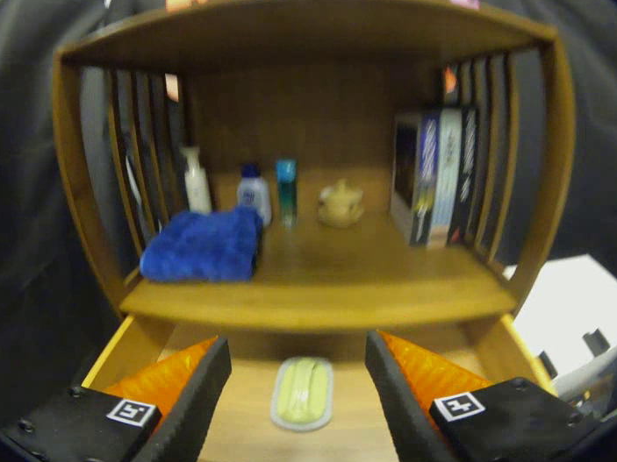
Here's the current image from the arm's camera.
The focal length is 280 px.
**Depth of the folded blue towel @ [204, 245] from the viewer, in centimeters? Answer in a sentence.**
Seen from the camera, the folded blue towel @ [204, 245] lies at a depth of 40.0 centimeters.

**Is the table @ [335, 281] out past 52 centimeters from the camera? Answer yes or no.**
No

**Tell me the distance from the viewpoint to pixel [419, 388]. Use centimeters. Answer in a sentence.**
In this image, the depth of pixel [419, 388] is roughly 8.8 centimeters.

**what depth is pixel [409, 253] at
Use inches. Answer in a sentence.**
The camera sees pixel [409, 253] at a depth of 17.7 inches.

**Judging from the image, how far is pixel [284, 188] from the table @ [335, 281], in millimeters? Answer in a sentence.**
Pixel [284, 188] and the table @ [335, 281] are 262 millimeters apart.

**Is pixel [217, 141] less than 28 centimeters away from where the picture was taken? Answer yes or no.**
No

